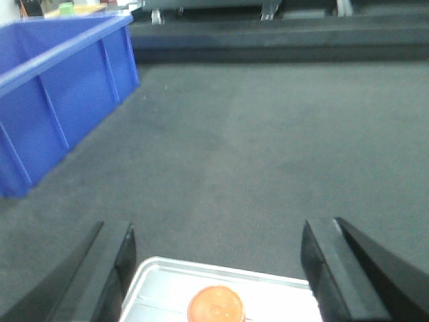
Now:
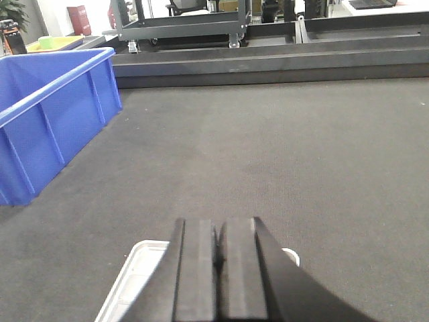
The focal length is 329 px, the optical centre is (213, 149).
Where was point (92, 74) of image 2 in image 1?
[105, 44]
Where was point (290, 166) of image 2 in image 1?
[340, 167]
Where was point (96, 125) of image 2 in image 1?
[109, 104]
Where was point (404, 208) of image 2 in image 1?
out of view
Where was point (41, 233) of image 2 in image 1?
[34, 235]
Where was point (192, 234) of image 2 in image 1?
moved
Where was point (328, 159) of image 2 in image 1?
[389, 160]
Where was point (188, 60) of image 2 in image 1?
[216, 31]
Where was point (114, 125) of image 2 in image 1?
[129, 105]
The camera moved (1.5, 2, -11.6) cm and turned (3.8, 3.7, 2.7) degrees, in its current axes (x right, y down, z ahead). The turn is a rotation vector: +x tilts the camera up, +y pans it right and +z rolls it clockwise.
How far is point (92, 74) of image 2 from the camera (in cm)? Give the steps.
In image 1: (105, 44)
Lens distortion: small
Without the rotation = (105, 44) rotated by (-3.8, -3.7, -2.7) degrees = (79, 71)
Shift in x = 79 − 92 = -13 px
Pixels from centre = 79 − 213 = -134 px
Depth = (focal length × move right − pixels from centre × move ahead) / shift = (329 × 1.5 − (-134) × (-11.6)) / (-13) = (493.5 − 1554.4) / (-13) = -1060.9 / (-13) = 81.6 cm
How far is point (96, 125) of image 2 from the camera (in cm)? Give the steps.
In image 1: (109, 104)
Lens distortion: small
Without the rotation = (109, 104) rotated by (-3.8, -3.7, -2.7) degrees = (84, 131)
Shift in x = 84 − 96 = -12 px
Pixels from centre = 84 − 213 = -129 px
Depth = (focal length × move right − pixels from centre × move ahead) / shift = (329 × 1.5 − (-129) × (-11.6)) / (-12) = (493.5 − 1496.4) / (-12) = -1002.9 / (-12) = 83.6 cm
